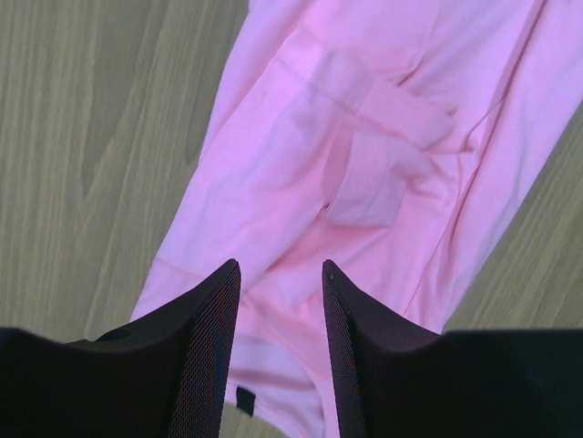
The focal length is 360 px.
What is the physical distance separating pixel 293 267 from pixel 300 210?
0.044 metres

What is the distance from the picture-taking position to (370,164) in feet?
0.781

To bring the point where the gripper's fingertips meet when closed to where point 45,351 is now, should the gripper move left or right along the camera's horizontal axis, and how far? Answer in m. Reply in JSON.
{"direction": "left", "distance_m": 0.021}

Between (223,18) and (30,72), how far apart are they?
0.491 ft

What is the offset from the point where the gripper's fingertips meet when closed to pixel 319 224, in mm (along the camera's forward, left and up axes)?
(104, -24, 16)

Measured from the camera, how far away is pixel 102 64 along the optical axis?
249 millimetres

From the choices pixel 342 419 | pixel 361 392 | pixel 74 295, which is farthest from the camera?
pixel 74 295

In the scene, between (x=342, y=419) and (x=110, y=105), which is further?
(x=110, y=105)

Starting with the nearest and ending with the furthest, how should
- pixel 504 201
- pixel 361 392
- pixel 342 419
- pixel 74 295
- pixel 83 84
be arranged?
1. pixel 361 392
2. pixel 342 419
3. pixel 504 201
4. pixel 83 84
5. pixel 74 295

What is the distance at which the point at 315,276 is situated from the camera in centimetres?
26.1

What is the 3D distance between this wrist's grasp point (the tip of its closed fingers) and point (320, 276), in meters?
0.116

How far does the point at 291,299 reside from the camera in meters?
0.268

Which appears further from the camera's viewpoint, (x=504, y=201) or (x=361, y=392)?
(x=504, y=201)

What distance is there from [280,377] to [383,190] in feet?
0.545

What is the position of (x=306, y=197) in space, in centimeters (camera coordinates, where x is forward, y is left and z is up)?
(24.9, -0.9, 1.8)

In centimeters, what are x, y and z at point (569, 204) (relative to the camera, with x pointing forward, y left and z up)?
(22.9, -17.9, 1.3)

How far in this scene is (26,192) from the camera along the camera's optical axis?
0.277 metres

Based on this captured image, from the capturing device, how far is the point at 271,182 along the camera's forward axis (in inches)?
9.81

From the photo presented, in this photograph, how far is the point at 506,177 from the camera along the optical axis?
0.740 ft

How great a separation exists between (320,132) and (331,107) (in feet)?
0.059

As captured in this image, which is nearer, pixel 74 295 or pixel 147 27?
pixel 147 27

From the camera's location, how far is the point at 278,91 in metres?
0.238

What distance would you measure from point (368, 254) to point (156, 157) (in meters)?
0.168

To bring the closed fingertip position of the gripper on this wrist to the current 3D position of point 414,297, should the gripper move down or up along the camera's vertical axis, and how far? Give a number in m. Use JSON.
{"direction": "down", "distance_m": 0.037}

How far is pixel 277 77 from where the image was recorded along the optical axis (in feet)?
0.771

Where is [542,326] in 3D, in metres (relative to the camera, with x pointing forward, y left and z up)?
(0.247, -0.174, -0.071)

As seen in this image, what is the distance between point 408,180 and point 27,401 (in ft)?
0.763
